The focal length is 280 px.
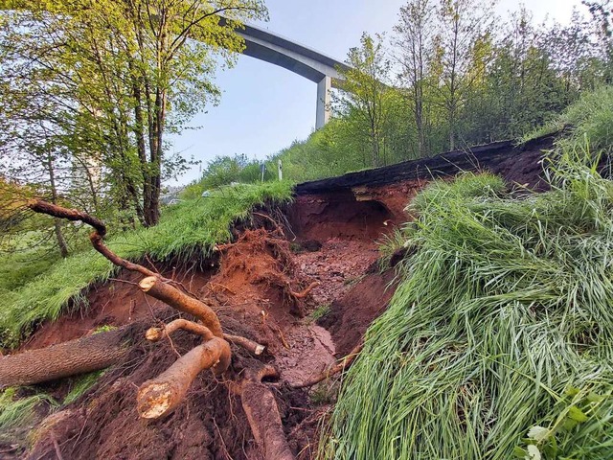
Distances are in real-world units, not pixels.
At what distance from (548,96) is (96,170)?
9726mm

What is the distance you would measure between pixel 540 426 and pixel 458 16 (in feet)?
28.0

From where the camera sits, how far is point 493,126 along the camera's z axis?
665 cm

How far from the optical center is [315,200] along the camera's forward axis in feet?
21.8

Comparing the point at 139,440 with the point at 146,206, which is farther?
the point at 146,206

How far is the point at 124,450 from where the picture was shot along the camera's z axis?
1432 millimetres

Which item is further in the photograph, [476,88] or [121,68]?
[476,88]

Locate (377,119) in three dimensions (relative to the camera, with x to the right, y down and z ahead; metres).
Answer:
(2.09, -3.24, 8.16)

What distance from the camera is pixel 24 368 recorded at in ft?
8.55

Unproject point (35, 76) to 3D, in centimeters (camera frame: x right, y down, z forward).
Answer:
(-519, -295, 536)

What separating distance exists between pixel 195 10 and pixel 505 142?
7.50 meters

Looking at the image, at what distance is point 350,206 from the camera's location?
6492 mm

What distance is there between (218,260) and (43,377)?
2.01 metres

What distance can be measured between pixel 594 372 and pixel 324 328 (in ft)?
7.85

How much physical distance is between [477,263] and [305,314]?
2.35 metres

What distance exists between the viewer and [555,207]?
1.77 meters

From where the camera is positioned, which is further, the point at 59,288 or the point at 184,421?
the point at 59,288

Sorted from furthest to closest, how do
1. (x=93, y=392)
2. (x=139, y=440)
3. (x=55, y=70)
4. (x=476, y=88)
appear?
(x=476, y=88)
(x=55, y=70)
(x=93, y=392)
(x=139, y=440)

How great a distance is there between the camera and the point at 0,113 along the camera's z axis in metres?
5.15

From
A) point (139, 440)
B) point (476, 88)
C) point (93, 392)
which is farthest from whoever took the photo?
point (476, 88)

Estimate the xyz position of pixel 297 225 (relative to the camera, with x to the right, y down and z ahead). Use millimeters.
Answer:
(-221, -105, 6770)

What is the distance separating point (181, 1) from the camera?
22.1ft

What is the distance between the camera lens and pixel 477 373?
3.62ft
